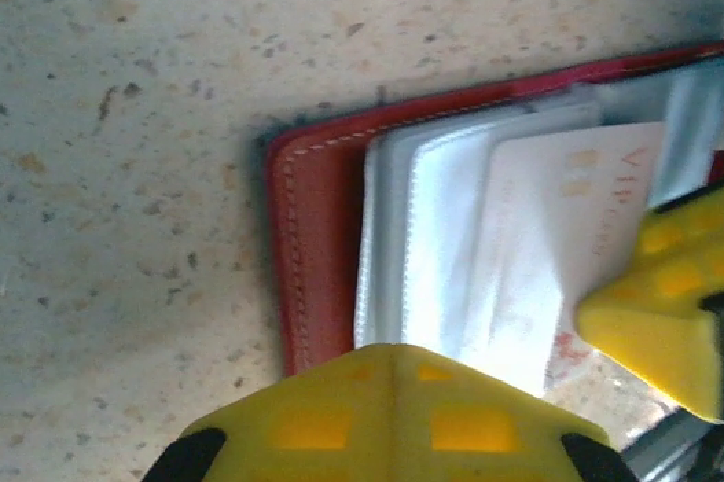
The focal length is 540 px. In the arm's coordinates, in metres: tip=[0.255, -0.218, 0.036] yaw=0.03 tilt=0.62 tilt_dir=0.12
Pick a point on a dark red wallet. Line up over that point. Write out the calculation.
Dark red wallet: pixel (315, 239)
Where the gripper would land: (326, 304)
Gap right in the picture ≈ -0.002 m
Gap up in the picture ≈ 0.016 m
Picture right, in the arm's axes = (cos(yaw), sin(yaw)) = (cos(0.03), sin(0.03)) = (1.000, 0.030)
Picture up, in the arm's axes = (-sin(yaw), cos(yaw)) = (-0.030, 1.000)
Move = gap right × picture right + gap up × picture up = -0.002 × (1.000, 0.030) + 0.016 × (-0.030, 1.000) = (-0.002, 0.016) m
New position = tip + move = (0.255, -0.218) + (-0.002, 0.016) = (0.253, -0.202) m
Length of the move = √((-0.002)² + 0.016²) = 0.016 m
Lined up already (within 0.02 m)? 0.016 < 0.02, so yes
